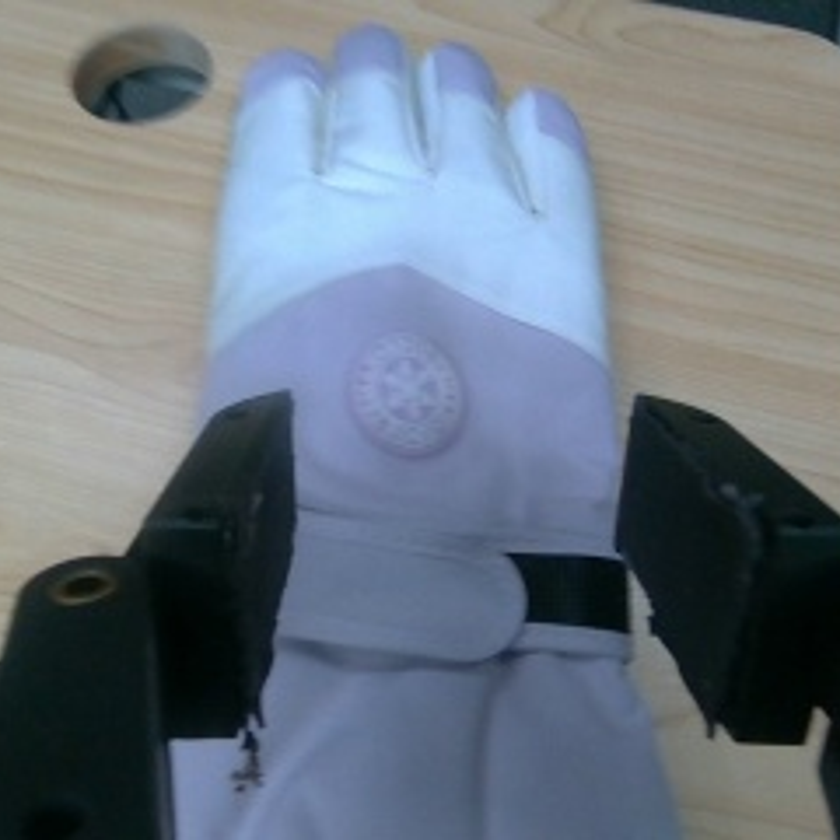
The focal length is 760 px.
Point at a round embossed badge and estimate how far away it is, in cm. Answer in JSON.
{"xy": [407, 404], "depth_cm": 17.4}
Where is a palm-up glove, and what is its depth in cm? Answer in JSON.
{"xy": [460, 729], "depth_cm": 14.9}
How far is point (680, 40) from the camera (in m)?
0.279
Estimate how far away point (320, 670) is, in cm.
15.3
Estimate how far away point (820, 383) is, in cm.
21.8
